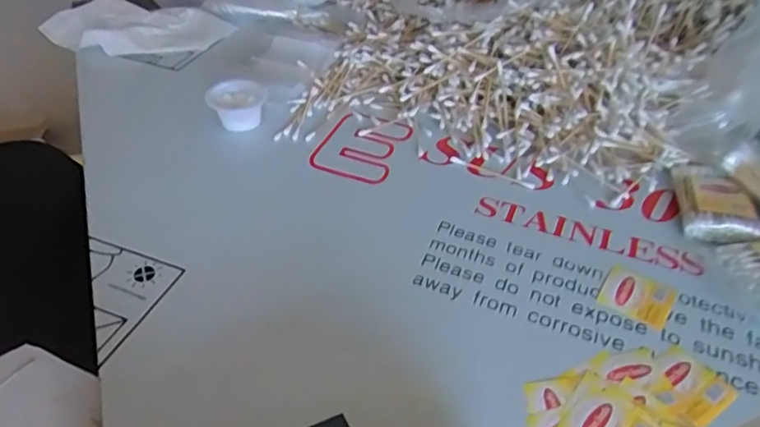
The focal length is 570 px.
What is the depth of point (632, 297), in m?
0.386
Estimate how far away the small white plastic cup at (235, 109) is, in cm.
52.2
